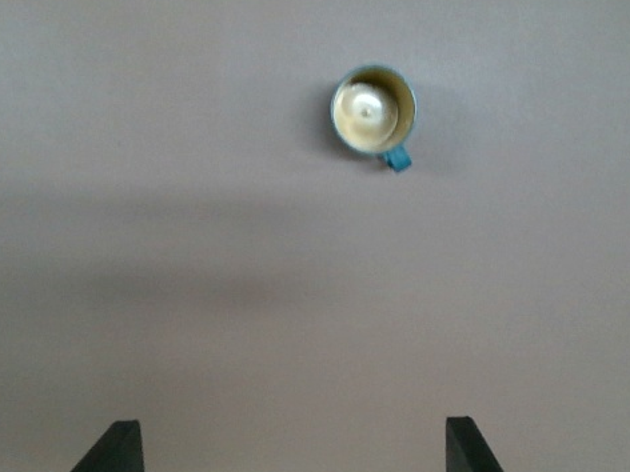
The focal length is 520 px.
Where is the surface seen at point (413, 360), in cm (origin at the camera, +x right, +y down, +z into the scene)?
(12.0, 15.2, 62.6)

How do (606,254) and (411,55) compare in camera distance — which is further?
(606,254)

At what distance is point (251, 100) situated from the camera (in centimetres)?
57.3

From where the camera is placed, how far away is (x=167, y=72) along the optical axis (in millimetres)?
570

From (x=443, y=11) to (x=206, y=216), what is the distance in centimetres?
34.6

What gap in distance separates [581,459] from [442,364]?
22.7 centimetres

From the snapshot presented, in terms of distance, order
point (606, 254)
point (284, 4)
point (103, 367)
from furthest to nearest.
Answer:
point (103, 367) > point (606, 254) > point (284, 4)

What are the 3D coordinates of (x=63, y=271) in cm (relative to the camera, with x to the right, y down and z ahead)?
(-29.6, 4.2, 61.5)

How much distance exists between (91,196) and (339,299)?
0.310 meters

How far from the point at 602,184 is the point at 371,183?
265 millimetres

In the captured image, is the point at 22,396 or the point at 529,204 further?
the point at 22,396

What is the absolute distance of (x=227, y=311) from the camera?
2.033 feet

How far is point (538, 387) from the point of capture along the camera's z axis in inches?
24.73

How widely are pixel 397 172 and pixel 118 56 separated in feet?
1.089

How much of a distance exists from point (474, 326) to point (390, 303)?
0.106 m

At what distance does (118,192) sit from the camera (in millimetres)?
596

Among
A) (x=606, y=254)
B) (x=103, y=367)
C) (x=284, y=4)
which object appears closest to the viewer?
(x=284, y=4)

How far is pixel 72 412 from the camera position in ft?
2.130

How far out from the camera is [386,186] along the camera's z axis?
587 millimetres

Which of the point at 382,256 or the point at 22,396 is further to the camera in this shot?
the point at 22,396

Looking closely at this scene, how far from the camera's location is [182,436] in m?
0.651

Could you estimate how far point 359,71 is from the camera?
1.699ft

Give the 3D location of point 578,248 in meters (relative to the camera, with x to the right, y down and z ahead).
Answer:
(0.309, 0.015, 0.594)
